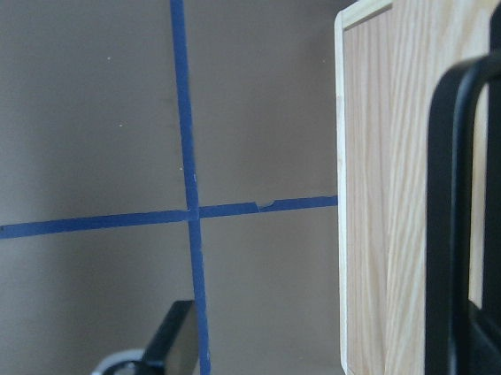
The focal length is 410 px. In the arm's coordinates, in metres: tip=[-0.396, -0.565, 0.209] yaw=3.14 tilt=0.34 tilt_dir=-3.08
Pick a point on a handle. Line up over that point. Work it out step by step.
Handle: at (455, 99)
Spot straight below the gripper: (228, 215)
Error right in the image ≈ 0.027 m
Error up in the image ≈ 0.076 m
Image right, in the arm's axes = (cos(yaw), sin(yaw)) = (cos(3.14), sin(3.14)) = (-1.000, 0.002)
Image up, in the arm's axes = (-sin(yaw), cos(yaw)) = (-0.002, -1.000)
Move = error right · image right + error up · image up = 0.027 · (-1.000, 0.002) + 0.076 · (-0.002, -1.000) = (-0.027, -0.076) m
Target = tip + move = (-0.396, -0.565) + (-0.027, -0.076) = (-0.423, -0.641) m
Length of the move = √((-0.027)² + (-0.076)²) = 0.081 m
Lined up already (within 0.02 m)? 0.081 ≥ 0.02, so no
